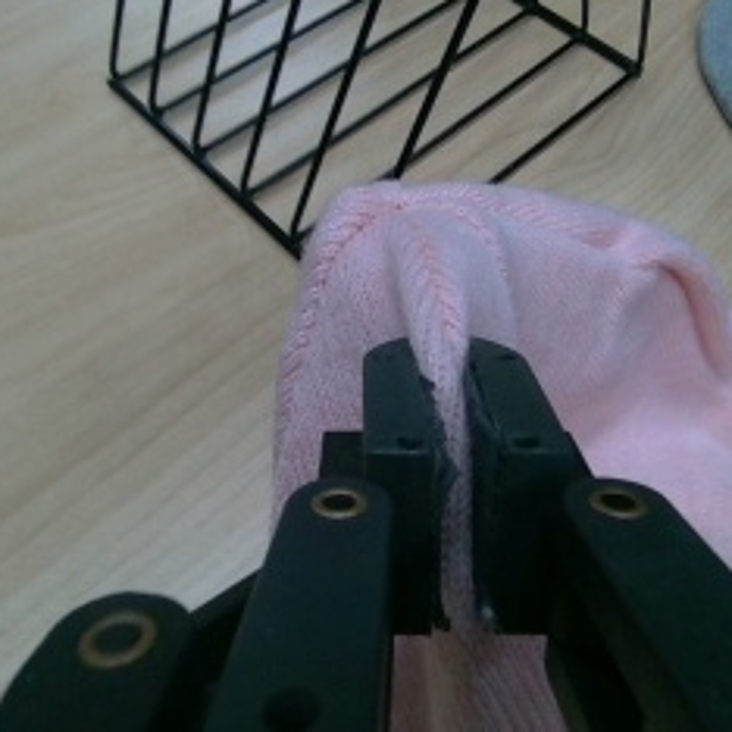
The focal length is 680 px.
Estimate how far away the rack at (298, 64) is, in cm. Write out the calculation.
Physical size ≈ 19.0 cm
Opposite edges: (148, 118), (580, 118)
Size in the image = 580 - 148 = 432 px
Distance from the camera = focal length * physical size / size in the image = 680 * 19.0 / 432 = 29.9 cm
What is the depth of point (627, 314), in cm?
17.4
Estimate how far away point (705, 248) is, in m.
0.273
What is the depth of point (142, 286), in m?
0.256
